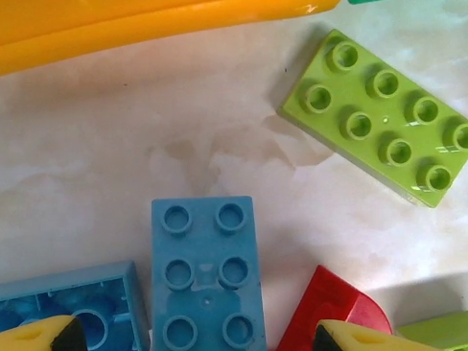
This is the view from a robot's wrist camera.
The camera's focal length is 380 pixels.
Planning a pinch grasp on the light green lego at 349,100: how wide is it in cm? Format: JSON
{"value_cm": 3.2}

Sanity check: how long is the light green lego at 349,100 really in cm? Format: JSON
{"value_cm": 6.2}

